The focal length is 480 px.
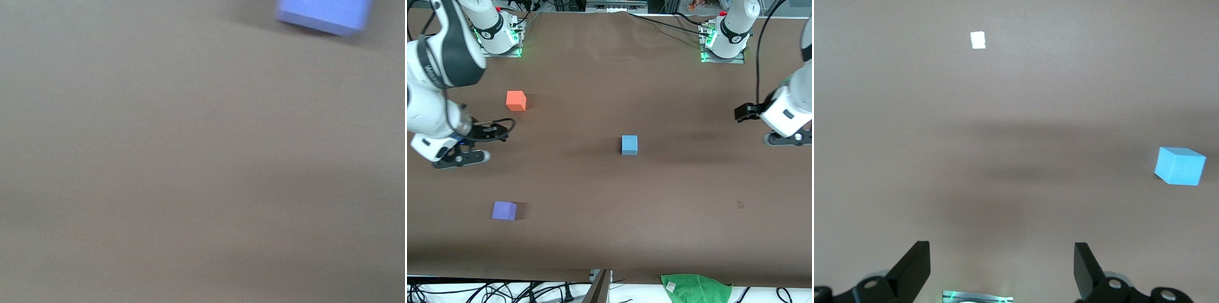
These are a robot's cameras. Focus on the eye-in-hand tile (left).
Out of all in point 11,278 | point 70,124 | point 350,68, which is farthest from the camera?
point 11,278

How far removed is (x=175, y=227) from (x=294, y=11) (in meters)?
0.217

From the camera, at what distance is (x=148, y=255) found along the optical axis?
17.71 inches

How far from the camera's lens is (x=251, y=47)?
411 mm

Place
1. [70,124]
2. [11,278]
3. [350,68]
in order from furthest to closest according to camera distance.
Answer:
[11,278], [70,124], [350,68]

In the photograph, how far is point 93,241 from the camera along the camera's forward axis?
1.481 feet

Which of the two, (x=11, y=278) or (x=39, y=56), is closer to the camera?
(x=39, y=56)

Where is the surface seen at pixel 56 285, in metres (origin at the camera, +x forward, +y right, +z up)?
(0.462, -0.144, -0.133)

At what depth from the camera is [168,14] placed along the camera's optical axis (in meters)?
0.412

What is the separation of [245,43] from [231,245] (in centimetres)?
18.3

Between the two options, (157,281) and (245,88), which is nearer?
(245,88)

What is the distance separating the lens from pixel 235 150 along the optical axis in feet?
1.401

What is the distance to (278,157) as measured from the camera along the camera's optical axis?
0.425m

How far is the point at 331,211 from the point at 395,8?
182 millimetres

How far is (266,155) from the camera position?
0.426m

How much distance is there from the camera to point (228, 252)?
444 mm

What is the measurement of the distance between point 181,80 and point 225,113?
1.88 inches

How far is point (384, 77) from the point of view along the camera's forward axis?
0.406 meters

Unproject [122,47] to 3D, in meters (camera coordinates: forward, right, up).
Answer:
(0.419, -0.068, 0.089)

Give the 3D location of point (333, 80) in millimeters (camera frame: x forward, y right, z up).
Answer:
(410, 113, 60)

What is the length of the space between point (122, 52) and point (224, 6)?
0.312ft

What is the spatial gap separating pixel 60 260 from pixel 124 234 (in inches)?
2.75

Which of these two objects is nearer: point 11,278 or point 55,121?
point 55,121
